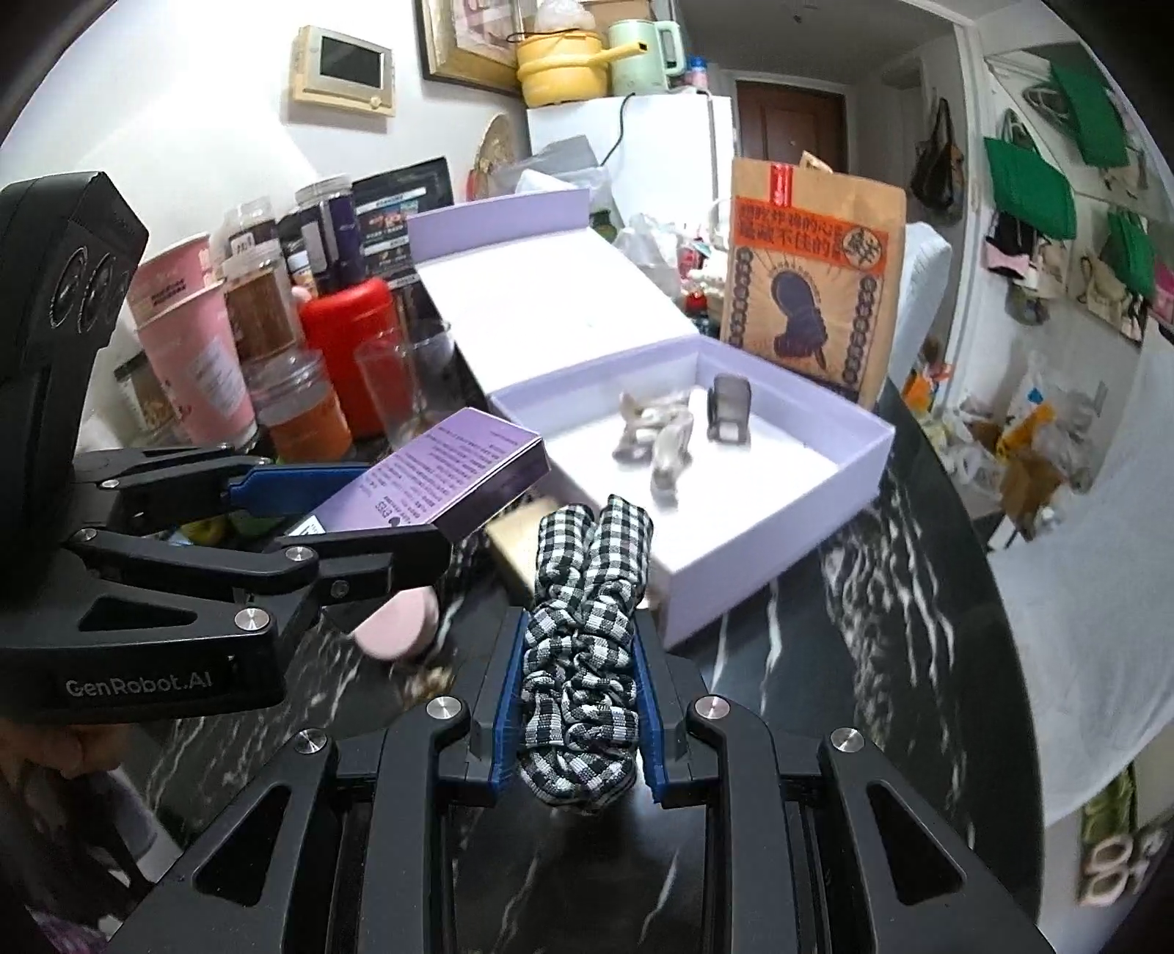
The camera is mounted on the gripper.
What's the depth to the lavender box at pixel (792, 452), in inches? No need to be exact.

13 in

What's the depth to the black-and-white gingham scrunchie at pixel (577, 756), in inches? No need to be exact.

3 in

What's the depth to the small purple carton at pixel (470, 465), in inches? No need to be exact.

6 in

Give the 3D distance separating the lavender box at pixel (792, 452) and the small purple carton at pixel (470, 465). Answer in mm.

292 mm

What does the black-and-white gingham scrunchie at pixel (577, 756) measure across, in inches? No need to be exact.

1 in

